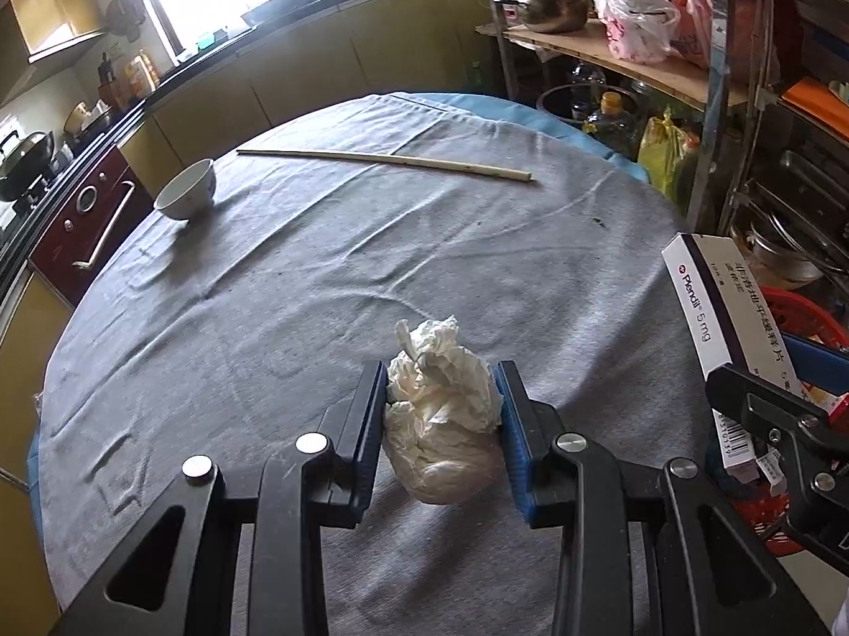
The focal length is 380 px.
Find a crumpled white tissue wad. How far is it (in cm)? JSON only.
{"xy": [440, 426], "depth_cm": 9.8}
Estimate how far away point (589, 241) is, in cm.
28.4
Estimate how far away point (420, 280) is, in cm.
30.3
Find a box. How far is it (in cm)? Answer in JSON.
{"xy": [723, 314], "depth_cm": 12.2}
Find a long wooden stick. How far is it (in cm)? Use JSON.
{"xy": [384, 158], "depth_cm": 44.2}
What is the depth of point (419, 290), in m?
0.296
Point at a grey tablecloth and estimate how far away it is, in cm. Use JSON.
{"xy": [313, 283], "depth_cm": 33.4}
